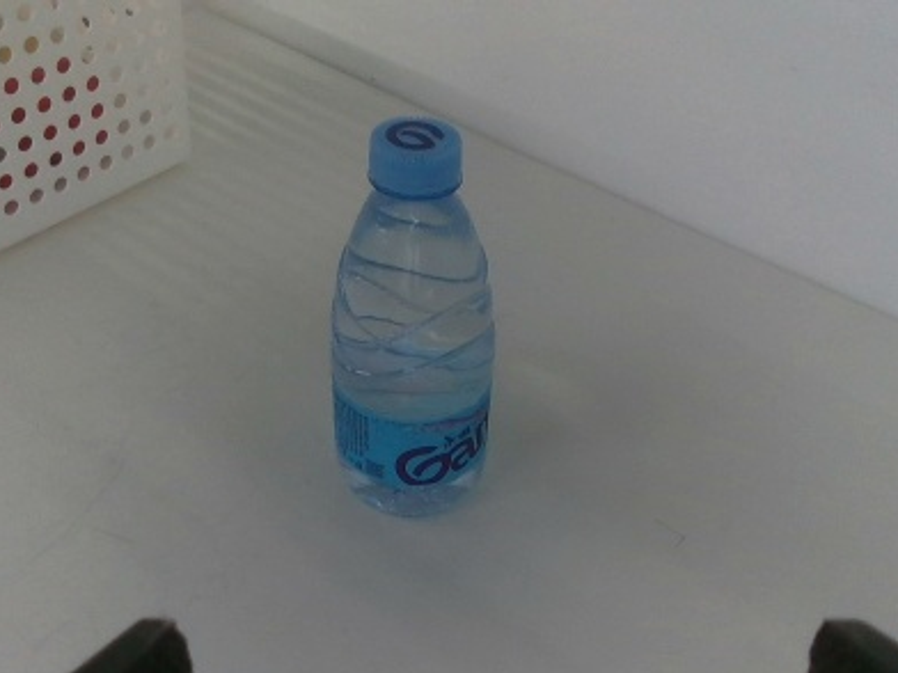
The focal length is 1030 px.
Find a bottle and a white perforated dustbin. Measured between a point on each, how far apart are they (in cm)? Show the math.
Bottle: at (413, 321), depth ≈ 37.0 cm
White perforated dustbin: at (60, 104), depth ≈ 53.8 cm
Difference across the image ≈ 22.7 cm
Depth difference = 53.8 - 37.0 = 16.8 cm
Total distance = sqrt(difference across the image^2 + depth difference^2) = sqrt(22.7^2 + 16.8^2) = 28.2 cm
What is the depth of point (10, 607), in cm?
40.3
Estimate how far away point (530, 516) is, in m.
0.449
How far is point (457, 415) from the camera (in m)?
0.400
